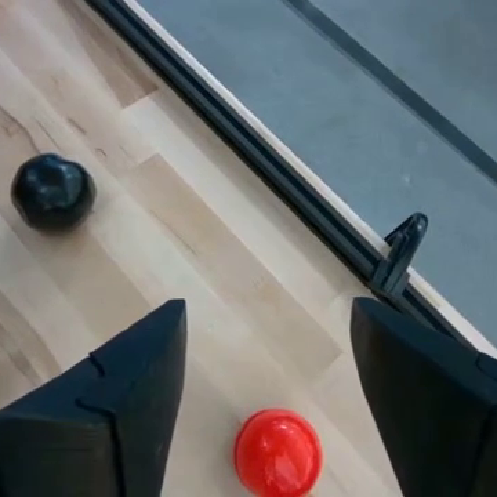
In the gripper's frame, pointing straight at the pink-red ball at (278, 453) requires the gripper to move down.
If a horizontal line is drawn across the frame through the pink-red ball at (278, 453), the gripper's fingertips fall above it.
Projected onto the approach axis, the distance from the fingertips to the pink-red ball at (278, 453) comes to 11.3 cm.
